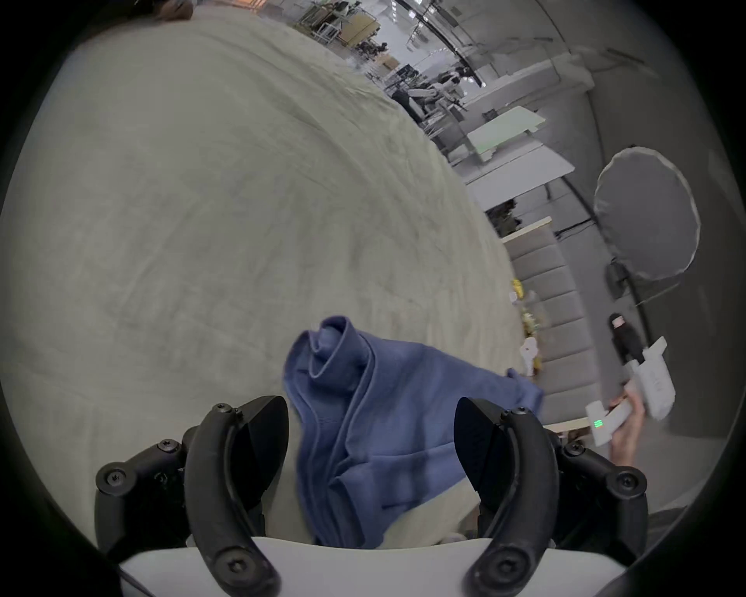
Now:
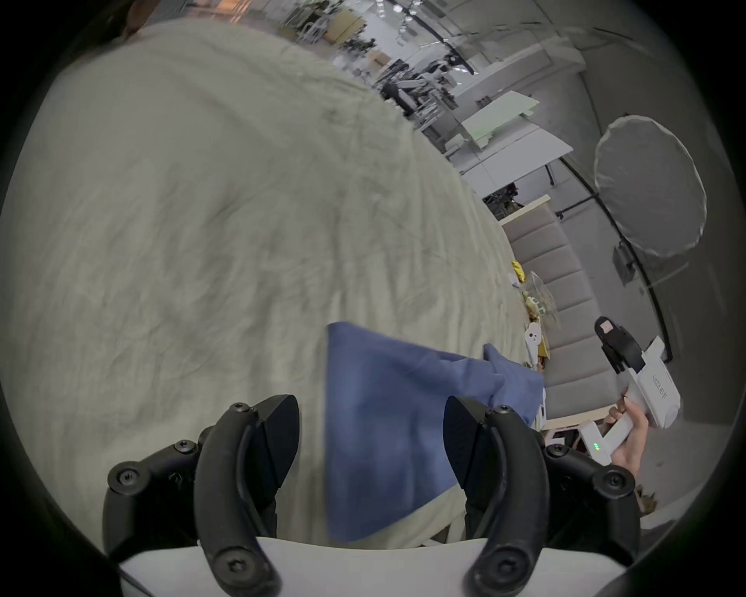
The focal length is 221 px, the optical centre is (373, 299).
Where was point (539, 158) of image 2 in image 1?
[542, 177]
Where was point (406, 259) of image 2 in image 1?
[456, 291]
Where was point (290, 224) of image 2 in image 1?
[396, 267]
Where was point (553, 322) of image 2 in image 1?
[547, 337]
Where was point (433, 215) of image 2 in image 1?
[464, 245]
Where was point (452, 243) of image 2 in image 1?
[476, 270]
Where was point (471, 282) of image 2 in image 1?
[490, 305]
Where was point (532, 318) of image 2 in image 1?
[527, 334]
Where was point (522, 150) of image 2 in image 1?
[525, 166]
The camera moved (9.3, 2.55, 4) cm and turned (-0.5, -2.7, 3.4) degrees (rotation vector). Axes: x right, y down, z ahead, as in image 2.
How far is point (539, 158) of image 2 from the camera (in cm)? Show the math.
In image 1: (542, 177)
Lens distortion: too large to triangulate
Depth ≈ 186.9 cm
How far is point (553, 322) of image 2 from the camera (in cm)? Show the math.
In image 1: (547, 337)
Lens distortion: too large to triangulate
Depth ≈ 80.0 cm
